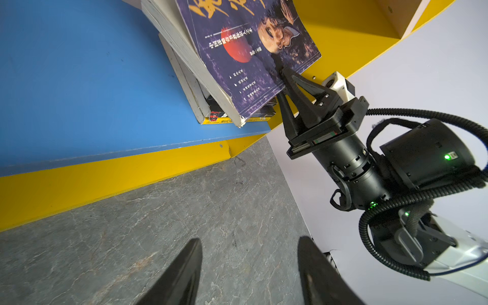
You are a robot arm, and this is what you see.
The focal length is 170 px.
(1) Across and up/down, how far is the blue board at column 94, row 102 from where the TCP is pointing?
Solution: left: 13.0cm, up: 5.6cm
(2) wrist view, fingers at the cover at column 244, row 34, up or down?
Solution: up
(3) how far do I still have to push forward to be even with the cover at column 244, row 34
Solution: approximately 16.8cm
(4) If I'm looking through this camera, how far away is the blue board at column 94, row 102?
Solution: approximately 14.7cm
